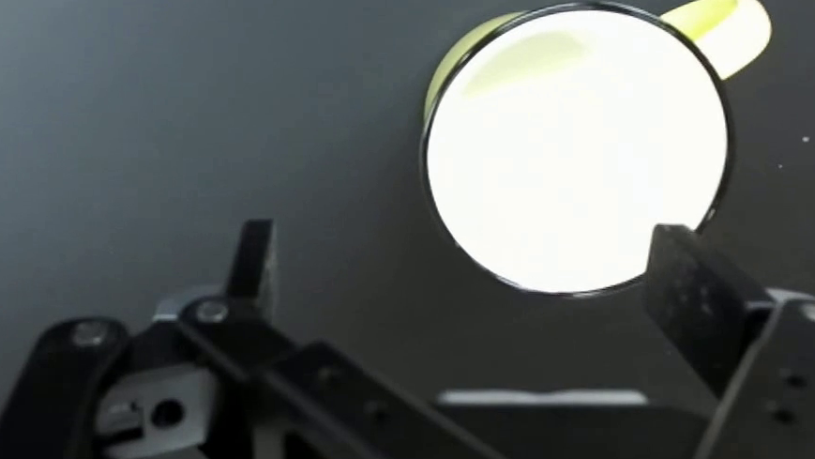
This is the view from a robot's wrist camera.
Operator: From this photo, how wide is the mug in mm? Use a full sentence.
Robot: The mug is roughly 96 millimeters across.
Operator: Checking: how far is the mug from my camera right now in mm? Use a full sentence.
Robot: The mug has a depth from the camera of 218 millimeters.
